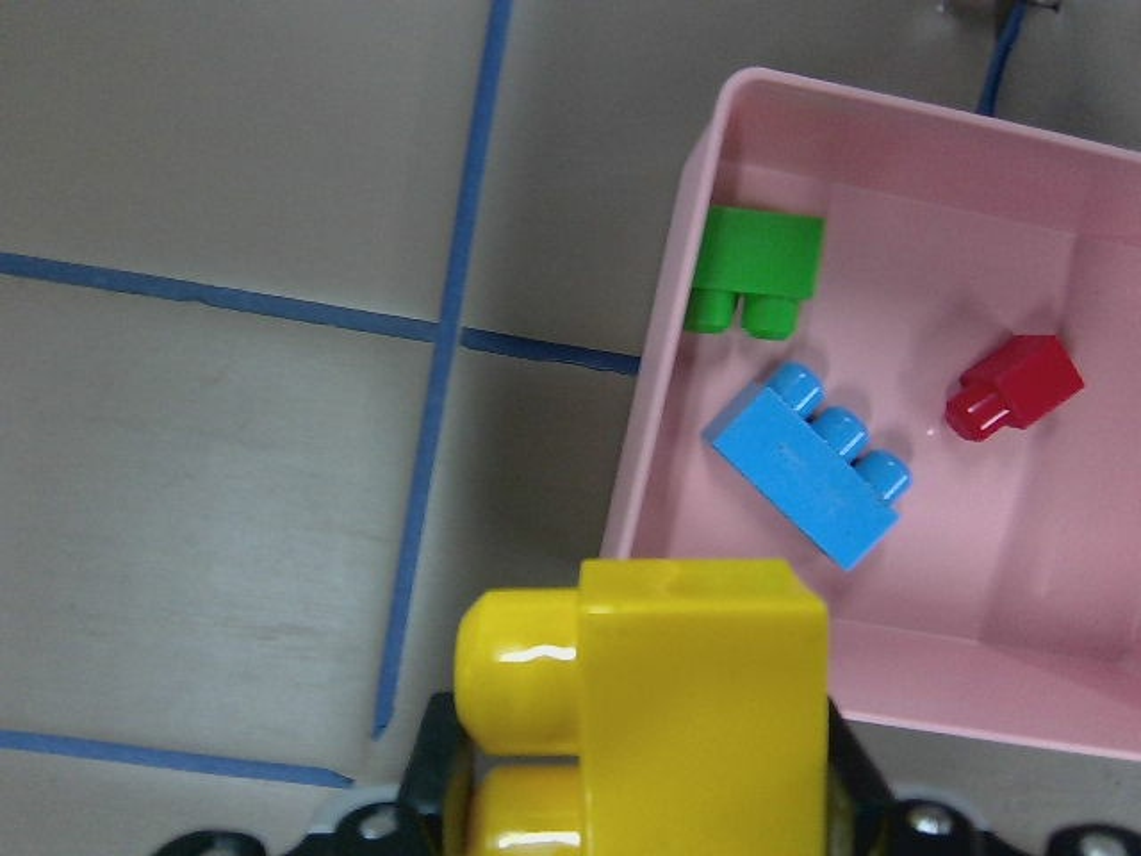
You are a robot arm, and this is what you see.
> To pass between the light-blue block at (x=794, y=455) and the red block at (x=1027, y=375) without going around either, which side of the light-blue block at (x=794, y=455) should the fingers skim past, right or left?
right
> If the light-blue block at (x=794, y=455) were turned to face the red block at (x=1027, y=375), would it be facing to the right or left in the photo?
right
